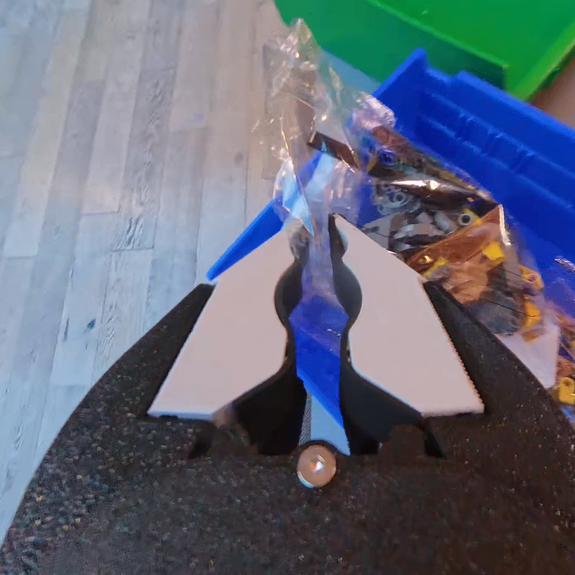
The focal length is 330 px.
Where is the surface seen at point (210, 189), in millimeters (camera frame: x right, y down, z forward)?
(-259, -348, 1171)

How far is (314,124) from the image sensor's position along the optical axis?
131 mm

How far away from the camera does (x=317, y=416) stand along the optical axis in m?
0.271

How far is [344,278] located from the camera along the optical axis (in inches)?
4.15

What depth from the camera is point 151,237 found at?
1212mm

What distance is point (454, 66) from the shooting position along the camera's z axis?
0.214 meters

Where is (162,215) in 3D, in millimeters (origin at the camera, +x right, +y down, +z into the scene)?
(-431, -261, 1213)

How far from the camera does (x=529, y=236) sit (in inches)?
9.76

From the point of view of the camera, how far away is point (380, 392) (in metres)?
0.068

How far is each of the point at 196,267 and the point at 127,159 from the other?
1.798 ft

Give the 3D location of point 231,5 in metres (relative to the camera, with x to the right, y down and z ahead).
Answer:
(-0.227, -1.160, 1.290)

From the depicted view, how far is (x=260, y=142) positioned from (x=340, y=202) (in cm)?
111.7

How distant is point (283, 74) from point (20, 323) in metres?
1.525

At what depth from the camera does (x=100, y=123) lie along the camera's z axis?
1379 mm

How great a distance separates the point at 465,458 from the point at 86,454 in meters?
0.065

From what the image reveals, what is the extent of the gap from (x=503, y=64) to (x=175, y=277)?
1.098 meters

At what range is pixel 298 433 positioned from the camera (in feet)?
0.843

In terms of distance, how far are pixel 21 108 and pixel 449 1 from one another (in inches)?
73.71
